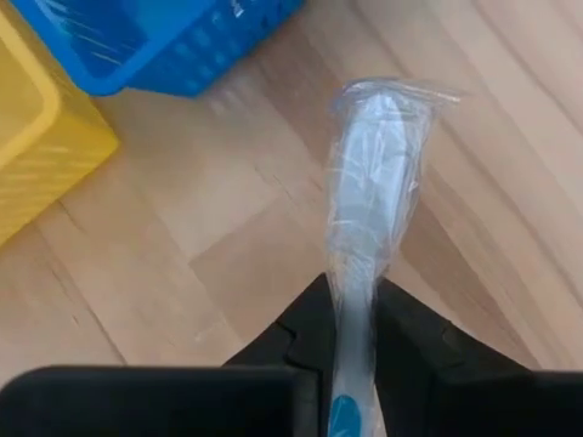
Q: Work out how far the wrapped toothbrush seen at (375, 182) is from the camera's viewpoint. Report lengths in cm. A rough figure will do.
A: 10 centimetres
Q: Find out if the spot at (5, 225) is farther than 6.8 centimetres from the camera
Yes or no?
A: Yes
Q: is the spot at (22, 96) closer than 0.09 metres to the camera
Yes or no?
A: No
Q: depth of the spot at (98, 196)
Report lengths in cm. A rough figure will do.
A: 17 centimetres
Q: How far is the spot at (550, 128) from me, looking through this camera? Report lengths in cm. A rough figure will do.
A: 15 centimetres
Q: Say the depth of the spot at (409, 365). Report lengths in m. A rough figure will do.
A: 0.07 metres
